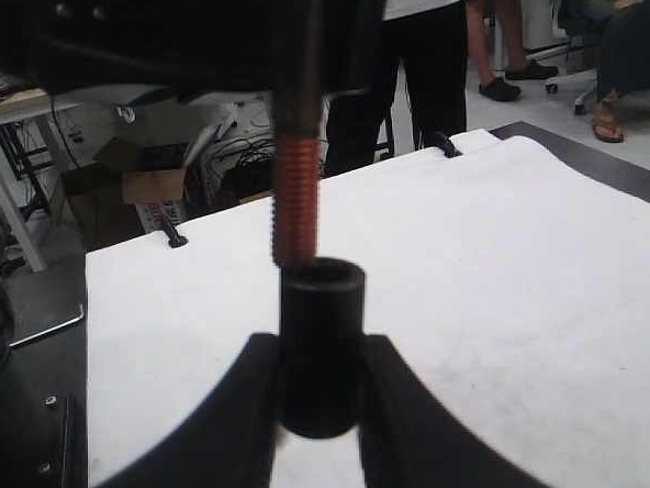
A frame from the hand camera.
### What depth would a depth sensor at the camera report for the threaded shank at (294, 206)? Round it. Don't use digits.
Eleven centimetres.

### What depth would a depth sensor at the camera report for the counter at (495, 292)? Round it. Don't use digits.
Fifty-one centimetres.

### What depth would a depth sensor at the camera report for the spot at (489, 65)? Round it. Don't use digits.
Three hundred six centimetres.

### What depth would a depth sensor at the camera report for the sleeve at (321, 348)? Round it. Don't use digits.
Eleven centimetres.

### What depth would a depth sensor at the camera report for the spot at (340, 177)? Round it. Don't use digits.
Seventy-eight centimetres.

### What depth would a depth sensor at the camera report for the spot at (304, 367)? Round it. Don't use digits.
Eleven centimetres.

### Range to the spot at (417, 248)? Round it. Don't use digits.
Fifty-nine centimetres.

